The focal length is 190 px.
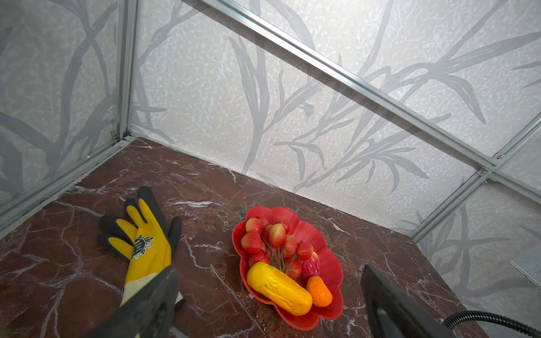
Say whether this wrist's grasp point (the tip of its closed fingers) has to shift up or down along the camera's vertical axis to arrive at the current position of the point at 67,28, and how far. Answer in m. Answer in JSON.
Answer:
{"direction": "up", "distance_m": 0.290}

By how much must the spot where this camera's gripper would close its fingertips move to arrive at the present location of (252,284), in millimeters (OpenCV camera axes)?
(-28, 130, 223)

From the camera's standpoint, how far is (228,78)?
0.542m

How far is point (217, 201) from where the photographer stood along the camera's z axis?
0.497 metres

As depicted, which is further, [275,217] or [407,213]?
[407,213]

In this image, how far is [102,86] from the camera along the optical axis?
467 mm

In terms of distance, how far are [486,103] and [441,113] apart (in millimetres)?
135

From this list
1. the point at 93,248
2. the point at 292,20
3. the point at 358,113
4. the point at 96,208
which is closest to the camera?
the point at 93,248

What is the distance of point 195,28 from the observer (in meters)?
0.483

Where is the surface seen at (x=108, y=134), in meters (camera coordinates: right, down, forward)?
(-0.468, -0.091, 0.551)

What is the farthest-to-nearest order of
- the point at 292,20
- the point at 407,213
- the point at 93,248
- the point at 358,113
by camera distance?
the point at 407,213, the point at 358,113, the point at 292,20, the point at 93,248

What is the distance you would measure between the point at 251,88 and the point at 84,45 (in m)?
0.368

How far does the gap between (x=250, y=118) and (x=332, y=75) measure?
0.261 m

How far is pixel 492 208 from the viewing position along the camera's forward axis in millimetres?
667

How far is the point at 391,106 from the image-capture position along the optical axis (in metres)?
0.563

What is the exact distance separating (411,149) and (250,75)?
603 millimetres

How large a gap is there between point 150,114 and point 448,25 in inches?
33.99

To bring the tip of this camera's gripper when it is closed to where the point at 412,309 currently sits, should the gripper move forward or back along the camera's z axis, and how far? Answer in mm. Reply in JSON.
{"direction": "back", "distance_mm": 30}

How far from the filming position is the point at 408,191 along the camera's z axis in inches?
30.01

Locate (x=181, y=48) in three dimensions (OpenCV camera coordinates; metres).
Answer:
(-0.233, -0.295, 0.501)

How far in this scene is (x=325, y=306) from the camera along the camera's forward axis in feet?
1.162

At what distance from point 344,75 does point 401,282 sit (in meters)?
0.589

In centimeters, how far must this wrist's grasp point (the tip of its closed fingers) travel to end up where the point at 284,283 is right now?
26.3

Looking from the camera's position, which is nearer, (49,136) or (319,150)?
(49,136)

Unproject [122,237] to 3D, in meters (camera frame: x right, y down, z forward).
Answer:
(-0.245, 0.107, 0.315)

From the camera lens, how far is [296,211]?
24.22 inches

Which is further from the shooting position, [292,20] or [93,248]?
[292,20]
